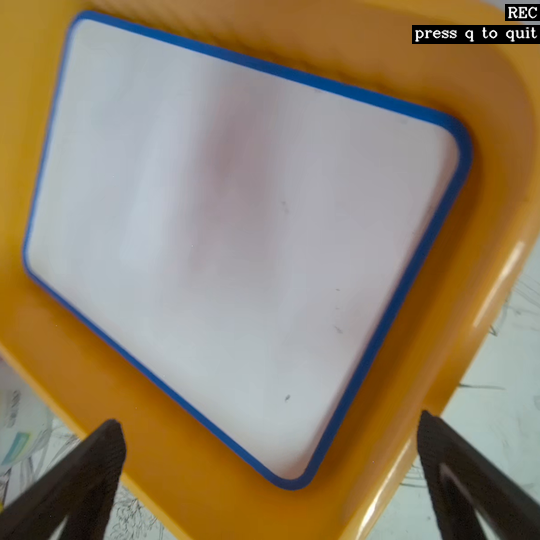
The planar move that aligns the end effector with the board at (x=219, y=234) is 0.033m left and 0.018m up.
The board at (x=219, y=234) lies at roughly 0.192m from the camera.
